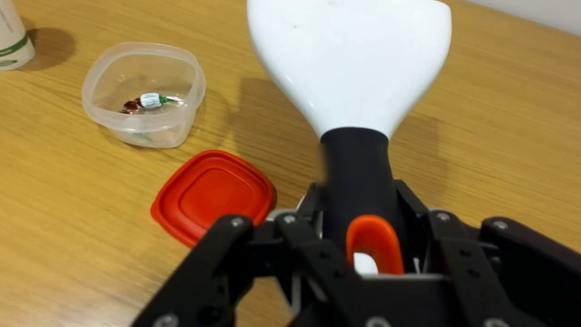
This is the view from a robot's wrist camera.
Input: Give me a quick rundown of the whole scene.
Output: A black gripper is over a wooden tabletop, with a white-headed utensil in its jaws. On the table are an open clear plastic container with a small wrapped item inside and a red lid lying next to it. Part of a white cup shows at the top left edge.
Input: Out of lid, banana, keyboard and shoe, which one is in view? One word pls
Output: Lid
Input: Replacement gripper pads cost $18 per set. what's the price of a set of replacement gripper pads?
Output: $18 per set
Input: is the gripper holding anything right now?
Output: Yes, it's holding a utensil with a wide white head and a black and orange handle.
Input: Which is closest to the camera between the point at column 150, row 101 and the surface at column 386, row 82? Tell me briefly.
Output: The surface at column 386, row 82, it seems.
